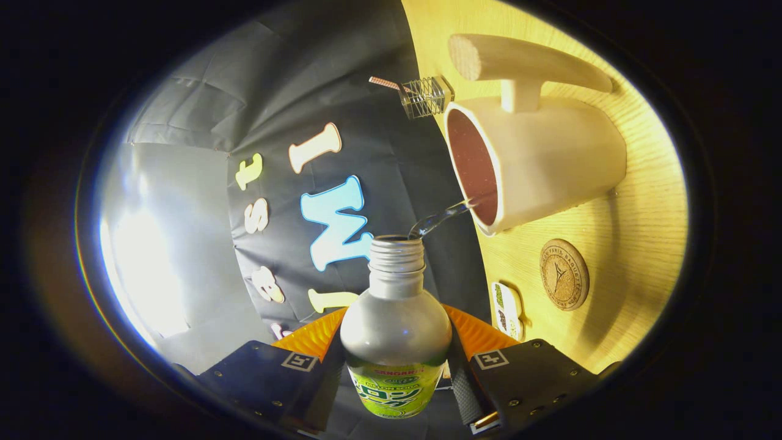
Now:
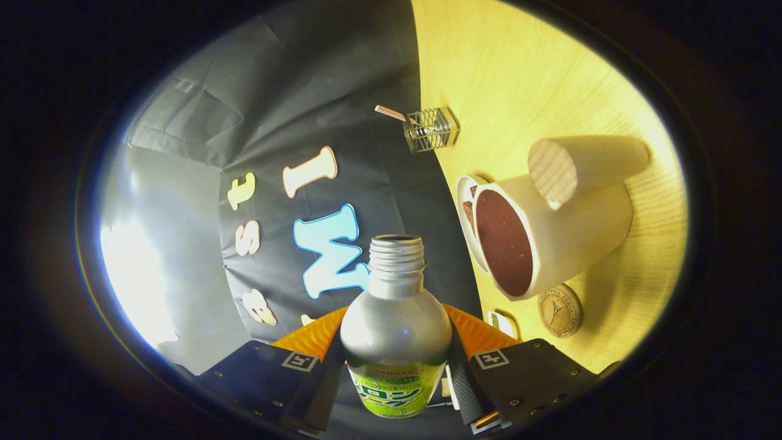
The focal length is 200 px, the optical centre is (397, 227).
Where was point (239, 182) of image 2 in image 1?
[247, 163]
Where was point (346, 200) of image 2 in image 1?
[350, 171]
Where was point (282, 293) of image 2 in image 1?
[290, 269]
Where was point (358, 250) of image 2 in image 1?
[363, 220]
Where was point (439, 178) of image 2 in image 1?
[440, 144]
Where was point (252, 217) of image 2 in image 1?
[260, 195]
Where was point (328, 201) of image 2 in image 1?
[334, 174]
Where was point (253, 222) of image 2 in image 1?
[261, 200]
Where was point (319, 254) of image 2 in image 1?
[325, 225]
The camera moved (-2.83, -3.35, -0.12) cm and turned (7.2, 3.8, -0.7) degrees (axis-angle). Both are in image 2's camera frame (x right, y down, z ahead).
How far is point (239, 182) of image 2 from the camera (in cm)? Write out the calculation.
Match in image 1: (247, 163)
Lens distortion: too large to triangulate
Depth by eye ≈ 87.8 cm
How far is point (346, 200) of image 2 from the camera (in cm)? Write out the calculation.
Match in image 1: (350, 171)
Lens distortion: too large to triangulate
Depth by eye ≈ 71.1 cm
